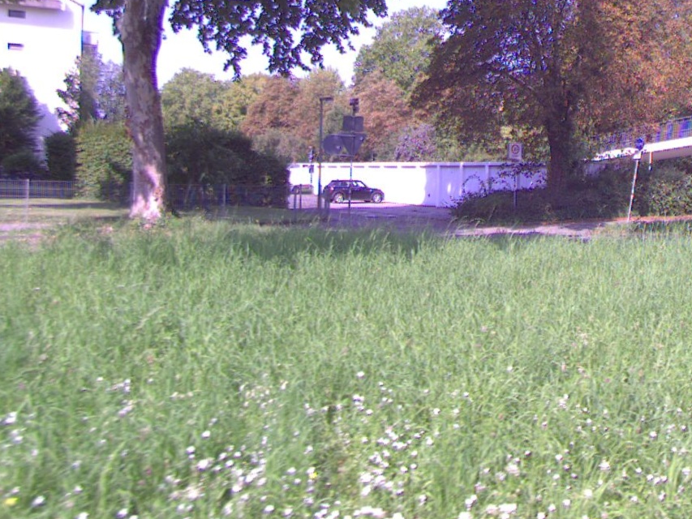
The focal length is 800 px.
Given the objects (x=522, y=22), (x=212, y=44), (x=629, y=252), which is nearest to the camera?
(x=629, y=252)

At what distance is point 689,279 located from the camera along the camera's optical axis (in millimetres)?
6672

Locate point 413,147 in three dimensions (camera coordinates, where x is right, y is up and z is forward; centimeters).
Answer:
(497, 792, 5918)

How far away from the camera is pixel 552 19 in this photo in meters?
30.0

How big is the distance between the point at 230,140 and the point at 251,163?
4.13ft

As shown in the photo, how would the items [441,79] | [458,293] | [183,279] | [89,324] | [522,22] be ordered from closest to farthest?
[89,324]
[458,293]
[183,279]
[522,22]
[441,79]

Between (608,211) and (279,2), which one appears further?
(608,211)

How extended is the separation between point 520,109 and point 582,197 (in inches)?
166

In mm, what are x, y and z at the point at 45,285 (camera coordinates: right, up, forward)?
(-2360, -176, 7146)

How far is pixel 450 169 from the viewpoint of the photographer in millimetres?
44430

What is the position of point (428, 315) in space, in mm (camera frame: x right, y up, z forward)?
(548, -357, 5309)

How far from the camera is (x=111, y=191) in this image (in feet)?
110

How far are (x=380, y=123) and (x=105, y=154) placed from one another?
152 ft

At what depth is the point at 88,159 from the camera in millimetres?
33203

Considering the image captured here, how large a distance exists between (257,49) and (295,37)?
121cm

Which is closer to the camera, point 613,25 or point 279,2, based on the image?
point 279,2

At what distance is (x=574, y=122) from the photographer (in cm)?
2807

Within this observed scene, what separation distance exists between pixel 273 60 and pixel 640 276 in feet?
64.1

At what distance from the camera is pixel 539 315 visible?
4763mm

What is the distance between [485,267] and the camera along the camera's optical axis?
7241mm

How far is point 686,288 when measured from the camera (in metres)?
6.02

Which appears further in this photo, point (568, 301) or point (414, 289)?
point (414, 289)

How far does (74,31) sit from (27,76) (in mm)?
5495
